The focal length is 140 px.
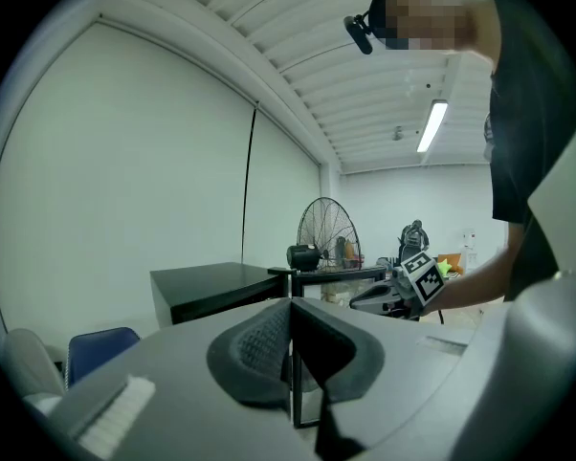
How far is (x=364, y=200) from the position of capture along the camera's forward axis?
305.3 centimetres

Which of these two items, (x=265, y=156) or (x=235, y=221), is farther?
(x=265, y=156)

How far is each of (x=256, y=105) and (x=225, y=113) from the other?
44.7 centimetres

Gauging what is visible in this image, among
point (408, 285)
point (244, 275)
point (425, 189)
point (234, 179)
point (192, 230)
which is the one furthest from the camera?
point (425, 189)

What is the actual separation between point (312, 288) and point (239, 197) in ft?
3.188

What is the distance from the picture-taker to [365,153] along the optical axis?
2627 millimetres

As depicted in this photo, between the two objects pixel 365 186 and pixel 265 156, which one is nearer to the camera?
pixel 265 156

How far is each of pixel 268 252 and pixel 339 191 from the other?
2.441 meters

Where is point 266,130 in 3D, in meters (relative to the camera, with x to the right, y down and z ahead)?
(-0.248, -1.116, 1.410)

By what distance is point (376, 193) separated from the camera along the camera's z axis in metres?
2.909

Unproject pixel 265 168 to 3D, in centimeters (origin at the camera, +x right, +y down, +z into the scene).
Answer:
(-23.6, -64.0, 141.7)

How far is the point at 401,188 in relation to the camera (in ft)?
8.588

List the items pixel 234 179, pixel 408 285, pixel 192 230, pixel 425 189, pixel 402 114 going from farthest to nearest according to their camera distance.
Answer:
pixel 425 189, pixel 402 114, pixel 234 179, pixel 192 230, pixel 408 285

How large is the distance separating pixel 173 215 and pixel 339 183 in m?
3.250

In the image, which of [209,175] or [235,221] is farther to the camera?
[235,221]

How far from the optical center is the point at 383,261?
247.9 cm

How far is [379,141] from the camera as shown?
2129mm

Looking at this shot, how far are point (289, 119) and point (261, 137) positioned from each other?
51.1 centimetres

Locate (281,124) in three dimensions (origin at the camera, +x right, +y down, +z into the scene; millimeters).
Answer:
(-88, -1341, 1581)

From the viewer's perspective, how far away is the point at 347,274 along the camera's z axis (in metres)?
0.478

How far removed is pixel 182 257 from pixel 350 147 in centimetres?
314.1

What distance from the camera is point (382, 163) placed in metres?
2.735

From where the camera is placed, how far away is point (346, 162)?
3.089 meters
